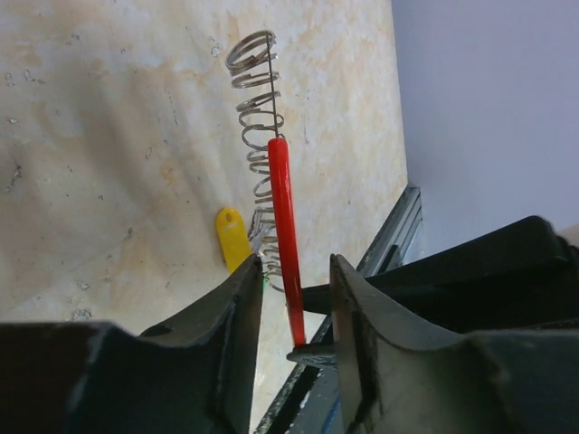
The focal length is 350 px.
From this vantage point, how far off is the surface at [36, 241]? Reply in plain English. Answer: Along the camera's viewing axis, the surface at [36, 241] is 0.139 m out.
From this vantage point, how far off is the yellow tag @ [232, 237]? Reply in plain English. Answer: Along the camera's viewing axis, the yellow tag @ [232, 237] is 0.232 m out.
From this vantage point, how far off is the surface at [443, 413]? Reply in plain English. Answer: Along the camera's viewing axis, the surface at [443, 413] is 0.044 m out.
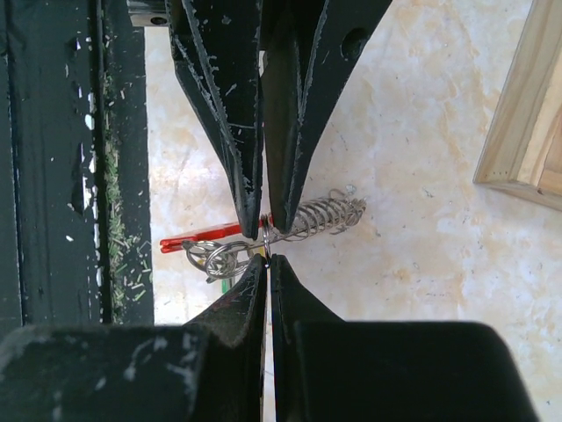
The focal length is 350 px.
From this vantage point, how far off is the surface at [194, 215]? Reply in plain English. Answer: Along the camera's viewing axis, the surface at [194, 215] is 0.280 m out.
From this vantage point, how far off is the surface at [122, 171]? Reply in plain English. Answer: Along the camera's viewing axis, the surface at [122, 171] is 0.292 m out.
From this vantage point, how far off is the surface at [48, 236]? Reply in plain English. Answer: Along the camera's viewing axis, the surface at [48, 236] is 0.275 m out.
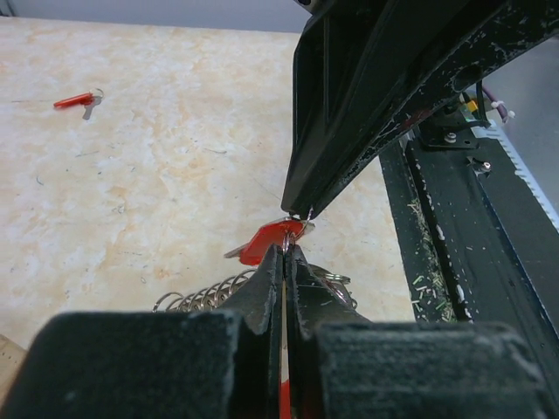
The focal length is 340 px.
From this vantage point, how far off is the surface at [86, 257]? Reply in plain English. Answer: Along the camera's viewing axis, the surface at [86, 257] is 0.290 m out.
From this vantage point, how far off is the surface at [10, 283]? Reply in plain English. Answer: Along the camera's viewing axis, the surface at [10, 283] is 0.270 m out.
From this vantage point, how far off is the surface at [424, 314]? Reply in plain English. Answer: Along the camera's viewing axis, the surface at [424, 314] is 0.287 m out.
